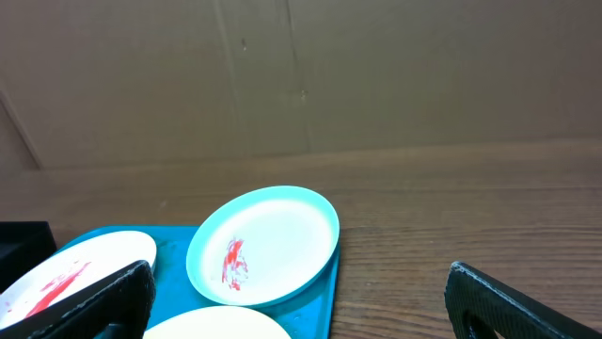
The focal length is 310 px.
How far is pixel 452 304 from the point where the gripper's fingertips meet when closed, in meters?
0.048

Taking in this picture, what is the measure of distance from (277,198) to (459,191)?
259 mm

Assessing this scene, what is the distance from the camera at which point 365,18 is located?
0.519m

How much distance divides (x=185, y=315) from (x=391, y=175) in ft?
1.196

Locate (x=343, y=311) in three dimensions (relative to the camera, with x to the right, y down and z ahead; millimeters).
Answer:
(44, 137, 291)

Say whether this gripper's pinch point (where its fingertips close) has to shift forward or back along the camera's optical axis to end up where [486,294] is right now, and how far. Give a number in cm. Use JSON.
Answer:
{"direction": "back", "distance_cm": 1.9}

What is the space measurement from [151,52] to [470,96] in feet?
2.078

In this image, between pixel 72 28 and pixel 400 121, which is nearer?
pixel 400 121

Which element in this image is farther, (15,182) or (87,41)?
(15,182)

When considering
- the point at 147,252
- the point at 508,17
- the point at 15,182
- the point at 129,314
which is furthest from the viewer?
the point at 15,182

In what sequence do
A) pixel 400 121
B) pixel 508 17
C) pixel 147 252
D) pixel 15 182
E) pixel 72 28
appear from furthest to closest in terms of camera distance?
pixel 15 182 > pixel 72 28 > pixel 400 121 > pixel 508 17 > pixel 147 252

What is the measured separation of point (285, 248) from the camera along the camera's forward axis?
37.1 cm

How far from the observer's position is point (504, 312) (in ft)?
0.229

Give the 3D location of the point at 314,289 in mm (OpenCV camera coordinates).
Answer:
(17, 125, 314)

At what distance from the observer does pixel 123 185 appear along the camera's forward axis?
67.2cm

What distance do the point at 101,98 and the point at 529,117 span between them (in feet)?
2.943

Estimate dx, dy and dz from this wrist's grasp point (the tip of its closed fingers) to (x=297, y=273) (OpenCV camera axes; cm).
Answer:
(0.0, 7.9, 23.7)

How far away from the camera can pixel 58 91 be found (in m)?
0.748

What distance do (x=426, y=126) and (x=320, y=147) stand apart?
0.210 meters

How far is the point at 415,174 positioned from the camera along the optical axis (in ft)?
1.627

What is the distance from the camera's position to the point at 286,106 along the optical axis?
62.2 cm

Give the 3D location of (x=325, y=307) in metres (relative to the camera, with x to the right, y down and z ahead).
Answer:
(0.027, 0.134, 0.294)

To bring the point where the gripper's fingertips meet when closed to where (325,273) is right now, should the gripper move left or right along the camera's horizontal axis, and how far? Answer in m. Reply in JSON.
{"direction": "right", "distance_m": 0.030}

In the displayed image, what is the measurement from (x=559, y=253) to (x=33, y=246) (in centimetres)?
67.3

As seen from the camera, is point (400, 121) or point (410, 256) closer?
point (410, 256)

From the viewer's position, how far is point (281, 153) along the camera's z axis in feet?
2.201

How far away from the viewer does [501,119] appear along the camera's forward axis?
0.533 m
